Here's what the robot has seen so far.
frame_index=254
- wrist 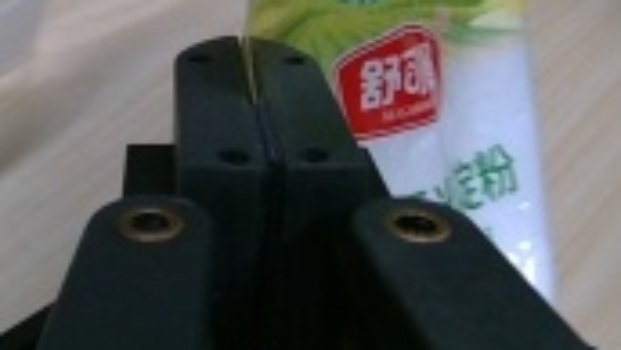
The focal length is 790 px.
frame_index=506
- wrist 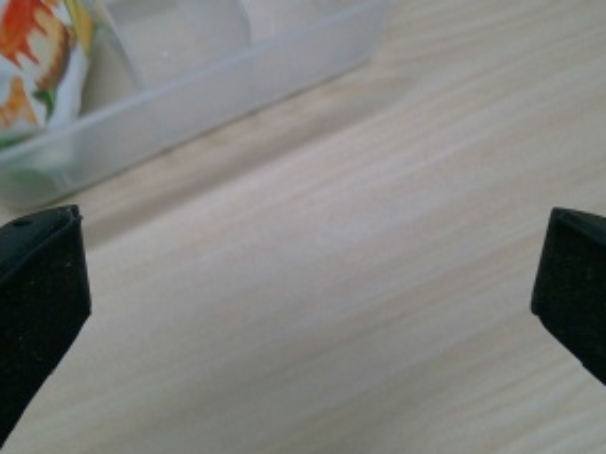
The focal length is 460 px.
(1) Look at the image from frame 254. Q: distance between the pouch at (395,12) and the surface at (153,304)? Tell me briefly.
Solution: They're about 0.087 metres apart.
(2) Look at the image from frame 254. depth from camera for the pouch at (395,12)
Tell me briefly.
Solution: 0.137 metres or so.
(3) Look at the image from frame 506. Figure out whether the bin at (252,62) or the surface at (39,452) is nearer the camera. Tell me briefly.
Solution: The surface at (39,452) is nearer.
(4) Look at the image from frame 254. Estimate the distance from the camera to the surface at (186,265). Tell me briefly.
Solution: Approximately 0.070 metres.
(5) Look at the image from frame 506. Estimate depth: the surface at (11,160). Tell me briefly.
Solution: That's 0.174 metres.
